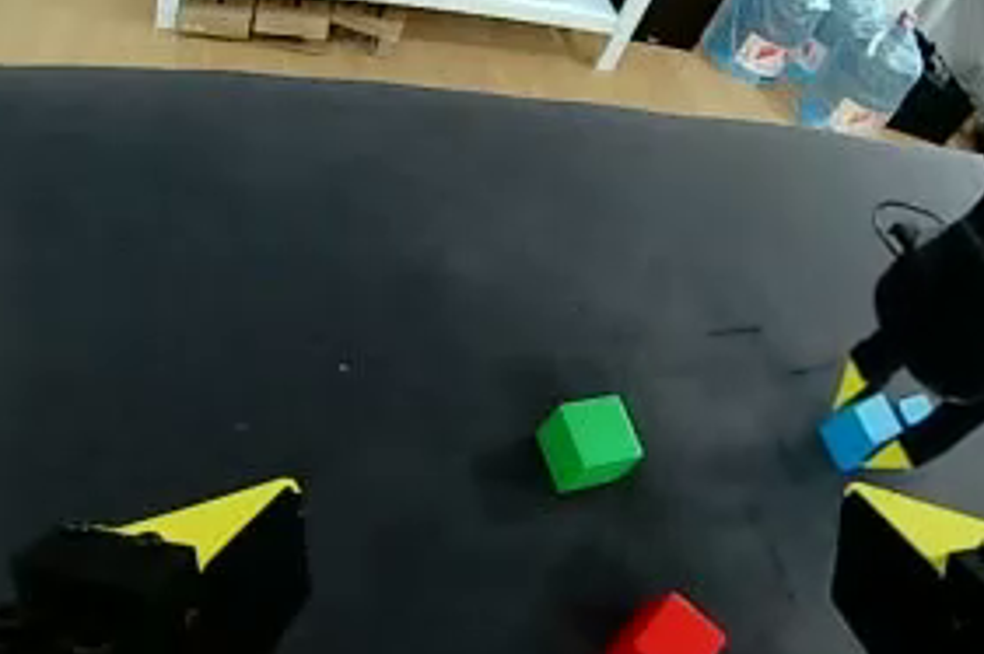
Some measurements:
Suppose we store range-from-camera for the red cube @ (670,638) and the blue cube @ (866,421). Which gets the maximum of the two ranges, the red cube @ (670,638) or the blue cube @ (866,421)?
the blue cube
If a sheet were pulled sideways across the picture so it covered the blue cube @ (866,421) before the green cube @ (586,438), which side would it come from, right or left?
right
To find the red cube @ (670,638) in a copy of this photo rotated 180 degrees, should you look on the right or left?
left
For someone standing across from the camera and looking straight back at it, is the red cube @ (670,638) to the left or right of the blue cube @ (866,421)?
right
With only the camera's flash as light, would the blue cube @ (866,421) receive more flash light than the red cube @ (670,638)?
no
